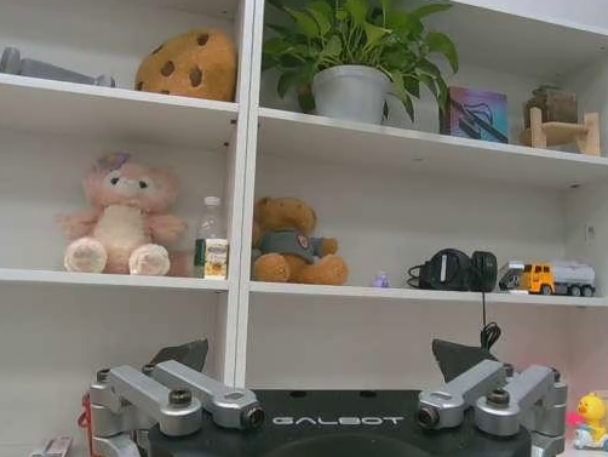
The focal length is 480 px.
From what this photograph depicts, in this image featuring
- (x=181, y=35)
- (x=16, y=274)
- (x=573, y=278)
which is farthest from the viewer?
(x=573, y=278)

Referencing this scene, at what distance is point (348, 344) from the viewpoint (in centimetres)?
117.6

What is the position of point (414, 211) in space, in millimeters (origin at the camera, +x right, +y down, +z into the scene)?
(300, -46, 1288)

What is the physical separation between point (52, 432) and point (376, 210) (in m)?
0.907

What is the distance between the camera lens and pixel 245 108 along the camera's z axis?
0.944 m

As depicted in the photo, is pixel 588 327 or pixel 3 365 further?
pixel 588 327

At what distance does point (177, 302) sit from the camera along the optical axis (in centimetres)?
107.9

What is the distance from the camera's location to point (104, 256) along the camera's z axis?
86.4 cm

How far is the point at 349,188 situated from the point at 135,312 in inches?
23.92

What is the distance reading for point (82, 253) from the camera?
834 mm

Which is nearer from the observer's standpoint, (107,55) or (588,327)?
(107,55)

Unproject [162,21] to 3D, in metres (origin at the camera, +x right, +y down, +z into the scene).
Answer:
(-0.345, -0.507, 1.162)

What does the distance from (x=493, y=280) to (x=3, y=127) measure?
114.6cm

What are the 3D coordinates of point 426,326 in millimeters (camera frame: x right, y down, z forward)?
(322, 257, 1238)

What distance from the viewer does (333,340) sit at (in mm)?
1168

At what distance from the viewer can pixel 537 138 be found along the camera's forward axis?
4.050ft

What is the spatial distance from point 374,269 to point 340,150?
0.323 metres

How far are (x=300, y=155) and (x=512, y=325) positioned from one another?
29.45 inches

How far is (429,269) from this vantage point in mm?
1093

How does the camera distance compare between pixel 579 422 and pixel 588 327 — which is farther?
pixel 588 327

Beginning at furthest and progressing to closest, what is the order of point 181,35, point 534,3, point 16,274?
point 534,3
point 181,35
point 16,274

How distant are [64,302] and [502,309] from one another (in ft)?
3.628

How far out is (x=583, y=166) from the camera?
3.944ft
